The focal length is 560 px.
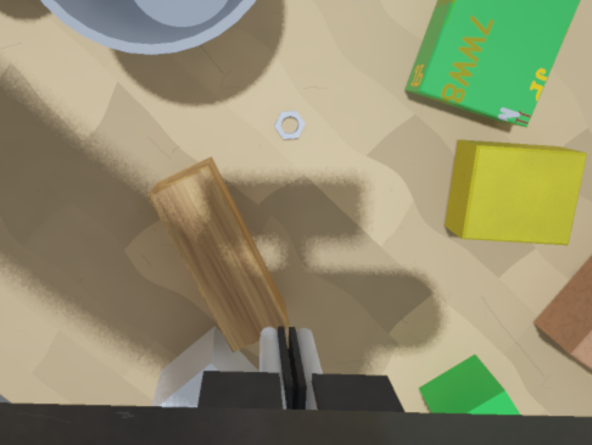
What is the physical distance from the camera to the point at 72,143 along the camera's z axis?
0.269 metres

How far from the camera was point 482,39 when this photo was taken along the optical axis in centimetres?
25.2

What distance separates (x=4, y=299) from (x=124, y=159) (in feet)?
0.329

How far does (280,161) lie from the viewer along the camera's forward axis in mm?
282

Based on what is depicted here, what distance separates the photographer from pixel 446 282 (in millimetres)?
307

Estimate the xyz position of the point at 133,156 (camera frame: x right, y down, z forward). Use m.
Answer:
(-0.081, -0.033, 0.274)

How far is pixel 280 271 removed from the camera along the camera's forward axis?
0.297 meters

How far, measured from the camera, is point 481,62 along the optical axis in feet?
0.836

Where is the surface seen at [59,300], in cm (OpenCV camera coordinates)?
(-12.6, 4.1, 29.0)

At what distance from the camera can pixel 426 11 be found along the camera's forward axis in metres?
0.270

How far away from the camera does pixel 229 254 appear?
0.260 m
